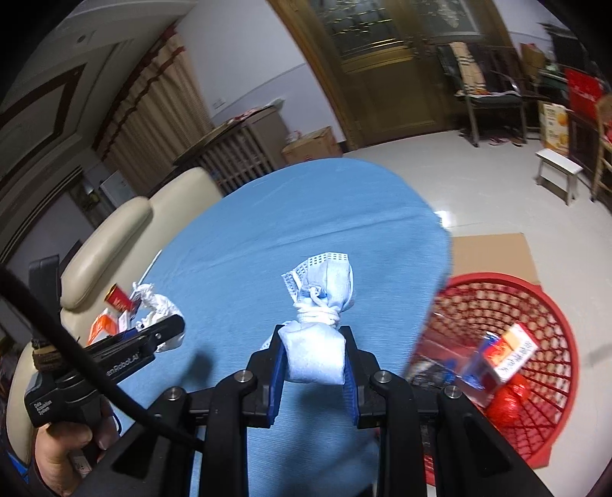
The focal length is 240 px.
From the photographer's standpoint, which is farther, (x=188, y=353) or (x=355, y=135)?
(x=355, y=135)

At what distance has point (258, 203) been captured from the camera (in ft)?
1.901

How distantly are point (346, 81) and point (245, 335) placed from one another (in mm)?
2571

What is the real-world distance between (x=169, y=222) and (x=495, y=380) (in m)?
1.078

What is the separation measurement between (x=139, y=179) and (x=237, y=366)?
451.6cm

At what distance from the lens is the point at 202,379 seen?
0.835 feet

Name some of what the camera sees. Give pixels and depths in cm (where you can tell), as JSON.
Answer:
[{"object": "crinkled red plastic scrap", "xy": [508, 405]}, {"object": "rolled blue face mask", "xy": [319, 325], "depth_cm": 11.2}, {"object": "basket", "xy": [554, 344]}]

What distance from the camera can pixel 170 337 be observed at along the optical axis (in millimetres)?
194

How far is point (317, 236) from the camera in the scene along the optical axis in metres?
0.352

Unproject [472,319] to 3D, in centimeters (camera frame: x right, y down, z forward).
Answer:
(22.2, 6.7, 26.0)

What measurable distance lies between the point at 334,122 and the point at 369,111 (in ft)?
1.335

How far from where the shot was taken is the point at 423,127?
1.957 meters

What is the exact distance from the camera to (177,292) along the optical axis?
1.500 ft

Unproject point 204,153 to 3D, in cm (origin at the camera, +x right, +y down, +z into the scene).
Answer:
(-108.3, -119.5, 204.4)

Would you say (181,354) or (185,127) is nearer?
(181,354)

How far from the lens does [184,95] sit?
205.9 centimetres

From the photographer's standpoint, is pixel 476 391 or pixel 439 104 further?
pixel 439 104

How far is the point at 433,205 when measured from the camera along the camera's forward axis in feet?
4.021
